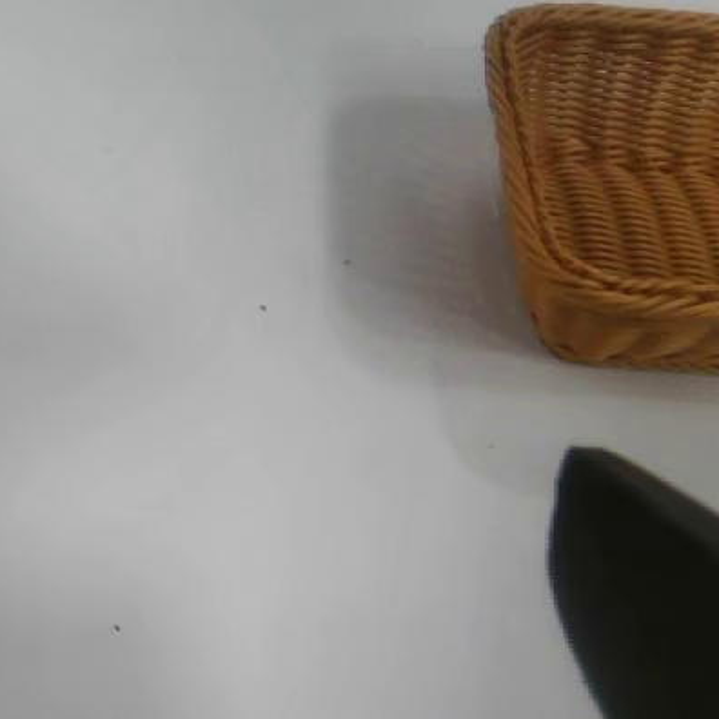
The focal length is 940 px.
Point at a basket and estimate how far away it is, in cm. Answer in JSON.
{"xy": [667, 137], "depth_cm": 50.6}
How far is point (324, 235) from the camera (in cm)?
49.0
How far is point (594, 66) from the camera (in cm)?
48.3
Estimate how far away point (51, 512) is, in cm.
38.7
